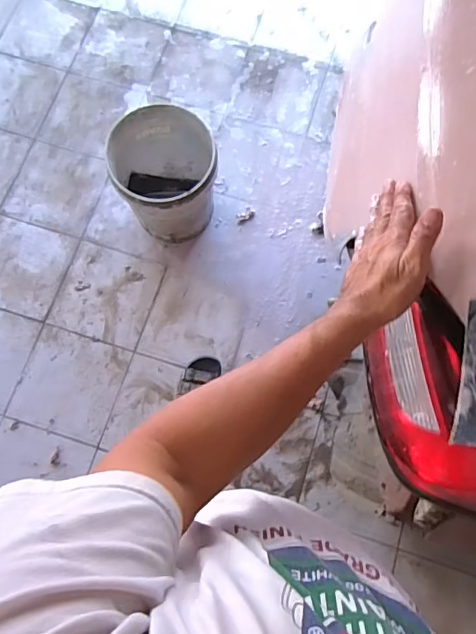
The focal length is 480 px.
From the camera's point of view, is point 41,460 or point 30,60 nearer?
point 41,460

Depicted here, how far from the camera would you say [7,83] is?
1.74 metres

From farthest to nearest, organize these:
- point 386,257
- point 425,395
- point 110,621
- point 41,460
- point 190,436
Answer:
point 41,460, point 425,395, point 386,257, point 190,436, point 110,621

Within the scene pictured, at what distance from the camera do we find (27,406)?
1.45 meters

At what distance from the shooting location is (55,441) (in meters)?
1.41

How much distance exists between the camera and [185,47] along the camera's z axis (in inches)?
69.53

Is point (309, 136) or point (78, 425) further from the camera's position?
point (309, 136)

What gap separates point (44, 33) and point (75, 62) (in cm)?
16.5

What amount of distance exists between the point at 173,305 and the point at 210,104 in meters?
0.75

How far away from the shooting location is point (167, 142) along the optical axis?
1.45 m

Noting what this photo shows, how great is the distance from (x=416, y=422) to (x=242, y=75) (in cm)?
155.0

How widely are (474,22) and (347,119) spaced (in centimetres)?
27.5

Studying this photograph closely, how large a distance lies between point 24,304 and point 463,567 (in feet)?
4.79

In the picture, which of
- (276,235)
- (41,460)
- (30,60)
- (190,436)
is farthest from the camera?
(30,60)

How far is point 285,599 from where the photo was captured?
26.7 centimetres

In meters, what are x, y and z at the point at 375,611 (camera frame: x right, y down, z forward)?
(0.092, 0.196, 0.322)

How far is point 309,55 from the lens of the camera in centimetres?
179.6

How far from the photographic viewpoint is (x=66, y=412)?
1432 mm

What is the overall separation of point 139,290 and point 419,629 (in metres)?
1.30

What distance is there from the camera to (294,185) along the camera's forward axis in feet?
5.33

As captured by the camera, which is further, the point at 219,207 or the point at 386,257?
the point at 219,207

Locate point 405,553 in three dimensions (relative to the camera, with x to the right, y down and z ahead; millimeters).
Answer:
(456, 647, 1321)

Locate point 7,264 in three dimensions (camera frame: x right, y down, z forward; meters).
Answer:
(-0.740, -0.170, 1.550)
